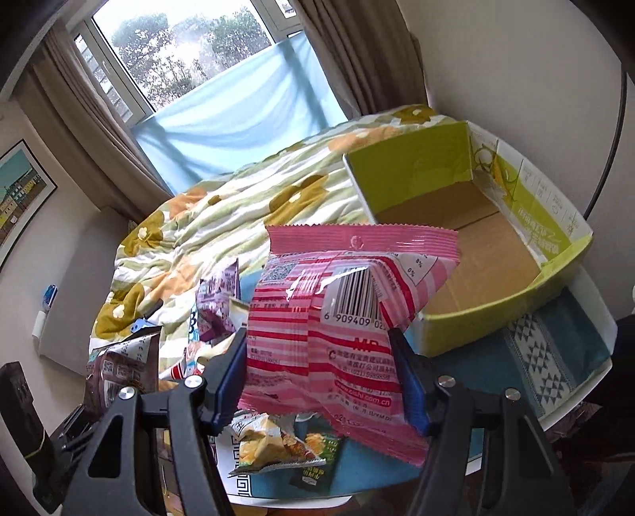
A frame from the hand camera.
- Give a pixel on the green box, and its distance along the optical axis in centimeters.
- (x=496, y=254), 28.6 cm
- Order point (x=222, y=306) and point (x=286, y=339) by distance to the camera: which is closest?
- Point (x=286, y=339).
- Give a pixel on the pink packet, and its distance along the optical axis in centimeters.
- (x=341, y=329), 9.6 cm
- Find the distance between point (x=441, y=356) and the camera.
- 25.3 cm.
